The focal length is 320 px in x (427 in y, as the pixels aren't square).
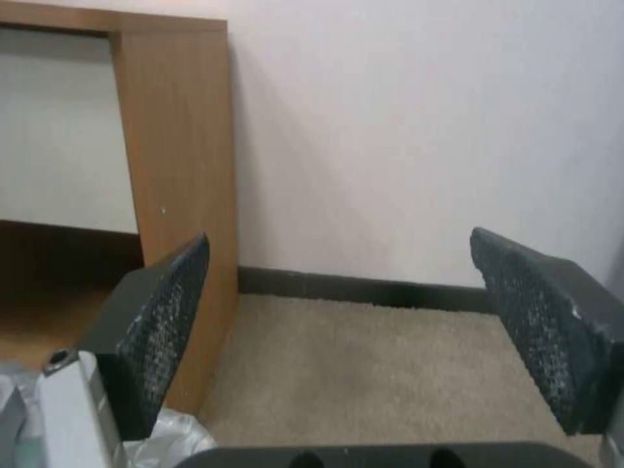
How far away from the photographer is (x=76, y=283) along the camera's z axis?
24.98 inches

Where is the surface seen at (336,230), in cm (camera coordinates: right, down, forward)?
(5.7, -0.7, 70.5)

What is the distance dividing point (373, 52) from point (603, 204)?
0.555 m

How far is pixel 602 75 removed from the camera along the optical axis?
22.53 inches

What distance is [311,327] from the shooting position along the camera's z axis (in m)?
0.684

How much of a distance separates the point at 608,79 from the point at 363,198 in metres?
0.481

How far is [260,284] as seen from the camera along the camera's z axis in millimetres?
750

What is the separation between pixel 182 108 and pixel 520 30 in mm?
584

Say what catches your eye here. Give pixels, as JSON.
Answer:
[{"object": "bag", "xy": [163, 442]}]

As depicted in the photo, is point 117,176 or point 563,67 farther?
point 563,67

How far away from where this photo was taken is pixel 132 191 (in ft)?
1.093

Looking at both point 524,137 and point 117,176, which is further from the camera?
point 524,137

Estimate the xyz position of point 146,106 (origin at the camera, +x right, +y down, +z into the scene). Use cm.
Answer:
(-17.2, -10.0, 32.6)

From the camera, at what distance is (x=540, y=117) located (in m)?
0.605

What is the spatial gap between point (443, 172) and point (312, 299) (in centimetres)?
36.1

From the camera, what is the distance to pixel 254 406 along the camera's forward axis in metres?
0.532

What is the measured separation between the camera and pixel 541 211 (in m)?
0.670
